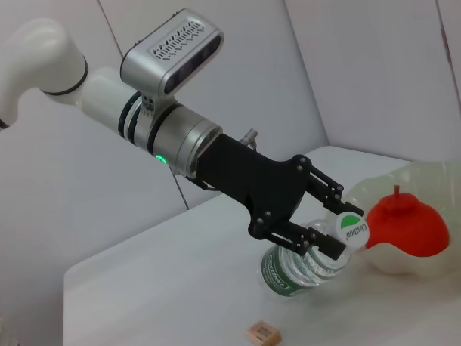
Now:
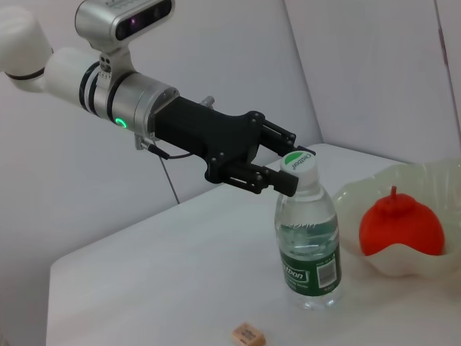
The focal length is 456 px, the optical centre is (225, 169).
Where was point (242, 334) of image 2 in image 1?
[257, 331]
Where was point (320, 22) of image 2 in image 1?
[322, 26]
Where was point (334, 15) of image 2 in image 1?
[336, 19]
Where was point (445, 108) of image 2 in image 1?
[449, 105]
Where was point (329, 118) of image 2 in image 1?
[334, 120]
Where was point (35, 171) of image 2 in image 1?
[47, 180]
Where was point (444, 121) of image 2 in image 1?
[449, 118]
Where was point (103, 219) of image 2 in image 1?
[115, 226]
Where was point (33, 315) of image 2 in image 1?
[48, 324]
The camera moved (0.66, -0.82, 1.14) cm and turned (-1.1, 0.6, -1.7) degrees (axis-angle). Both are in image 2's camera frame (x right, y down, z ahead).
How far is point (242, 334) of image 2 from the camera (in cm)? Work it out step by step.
Match in image 1: (257, 331)
Lens distortion: small
Corrected for the turn = (257, 331) rotated by (1.1, -0.6, 1.7) degrees = (247, 322)
Shift in y = 322 - 334 = -12 px
Pixels from centre = 322 - 169 = 153 px
Depth = (focal length × move down - pixels from centre × move ahead) / shift = (456 × (-0.82) - 153 × 1.14) / (-12) = (-373.92 - 174.42) / (-12) = -548.34 / (-12) = 45.7 cm
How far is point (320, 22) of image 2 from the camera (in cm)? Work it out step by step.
Match in image 1: (322, 26)
Lens distortion: small
Corrected for the turn = (322, 26) rotated by (1.1, -0.6, 1.7) degrees = (322, 20)
Shift in x = 322 - 320 = 2 px, too small to triangulate
Depth by eye ≈ 81.9 cm
